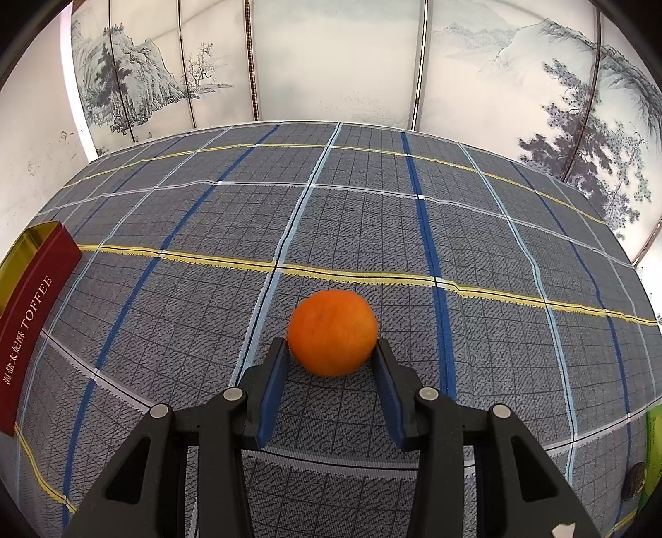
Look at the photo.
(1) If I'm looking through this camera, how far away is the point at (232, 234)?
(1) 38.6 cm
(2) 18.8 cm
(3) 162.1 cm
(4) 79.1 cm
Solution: 2
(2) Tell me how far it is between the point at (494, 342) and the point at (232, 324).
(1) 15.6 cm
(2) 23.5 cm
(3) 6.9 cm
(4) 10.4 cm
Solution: 1
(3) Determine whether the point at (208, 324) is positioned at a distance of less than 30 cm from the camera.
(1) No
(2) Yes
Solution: 2
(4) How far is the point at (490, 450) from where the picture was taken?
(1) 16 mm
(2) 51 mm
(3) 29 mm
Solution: 2
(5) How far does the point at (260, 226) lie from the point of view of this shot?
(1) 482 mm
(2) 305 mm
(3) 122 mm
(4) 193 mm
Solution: 4
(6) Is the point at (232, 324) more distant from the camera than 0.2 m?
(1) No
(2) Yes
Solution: 1
